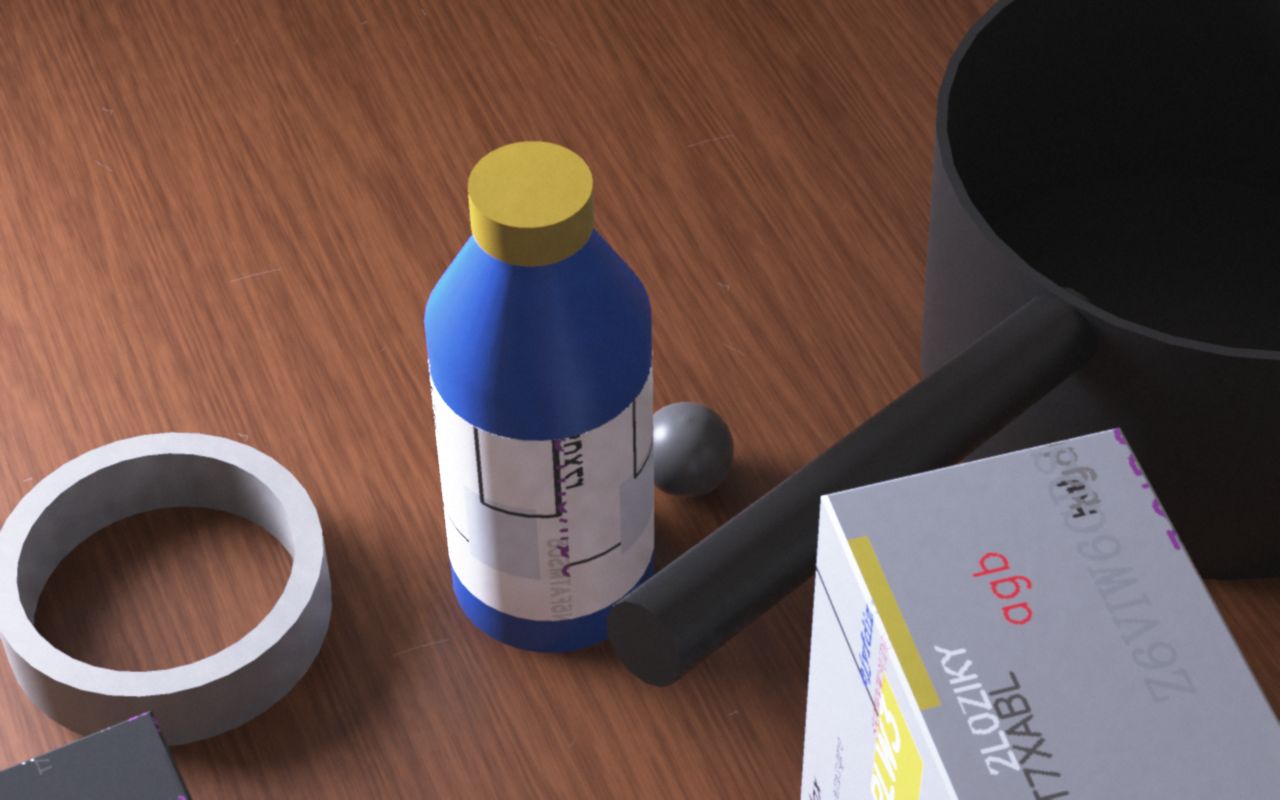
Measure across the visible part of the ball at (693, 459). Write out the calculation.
True span ≈ 2.7 cm
Edge pixels: (693, 403), (693, 496)
Span in the image = 496 - 403 = 93 px
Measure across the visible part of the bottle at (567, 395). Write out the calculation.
True span ≈ 5.6 cm
Edge pixels: (433, 399), (652, 394)
Span in the image = √((652 - 433)² + (399 - 394)²) = 219 px
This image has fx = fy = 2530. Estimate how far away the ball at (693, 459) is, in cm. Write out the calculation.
Depth = focal length · true span / span in the image = 2530 · 2.7 / 93 = 73.5 cm
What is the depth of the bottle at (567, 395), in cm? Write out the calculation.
Depth = focal length · true span / span in the image = 2530 · 5.6 / 219 = 64.7 cm
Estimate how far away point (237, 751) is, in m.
0.682
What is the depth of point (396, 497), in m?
0.740
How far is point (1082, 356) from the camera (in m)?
0.657
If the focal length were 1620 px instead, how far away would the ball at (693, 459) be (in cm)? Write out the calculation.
Depth = focal length · true span / span in the image = 1620 · 2.7 / 93 = 47.0 cm
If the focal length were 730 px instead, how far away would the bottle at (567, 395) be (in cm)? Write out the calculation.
Depth = focal length · true span / span in the image = 730 · 5.6 / 219 = 18.7 cm
